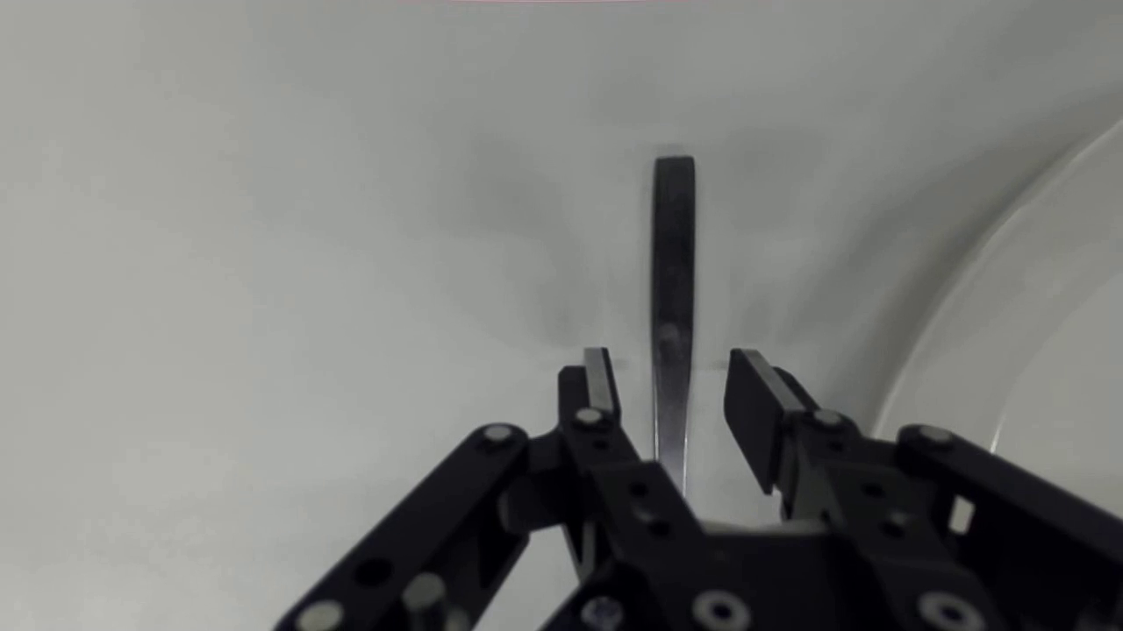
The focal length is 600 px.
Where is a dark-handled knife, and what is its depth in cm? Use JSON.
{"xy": [673, 246], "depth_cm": 16.2}
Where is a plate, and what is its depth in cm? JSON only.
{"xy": [1054, 299], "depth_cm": 16.5}
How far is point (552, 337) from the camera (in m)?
0.17
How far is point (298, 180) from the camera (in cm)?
15.8
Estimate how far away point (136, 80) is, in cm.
15.0
